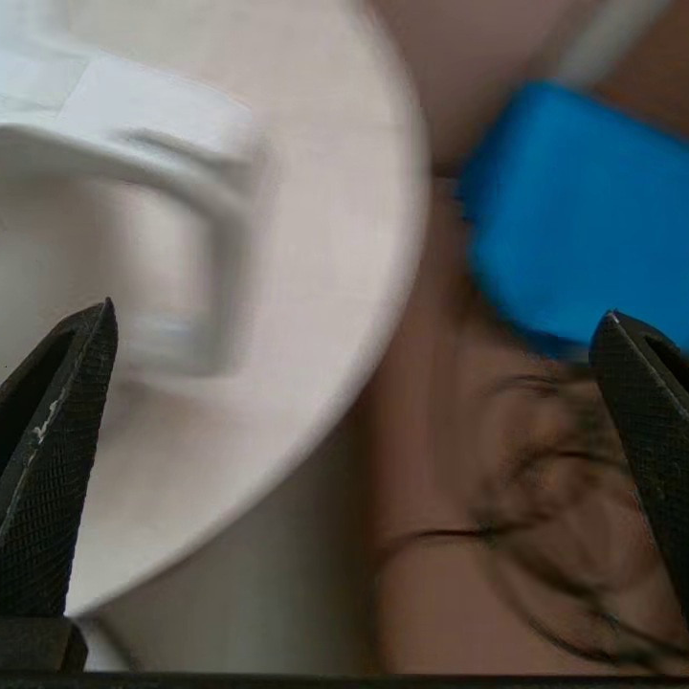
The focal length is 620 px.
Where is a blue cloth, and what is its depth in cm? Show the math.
Position in the image: (616, 216)
Edge pixels: (546, 353), (646, 126)
Size in pixels = √((646 − 546)² + (353 − 126)²) = 248 px
Actual size ≈ 25.4 cm
Depth = focal length × actual size ÷ size in pixels = 620 × 25.4 ÷ 248 = 63.5 cm
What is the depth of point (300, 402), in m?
0.307
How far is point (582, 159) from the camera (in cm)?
60.2
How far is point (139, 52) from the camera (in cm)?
39.4
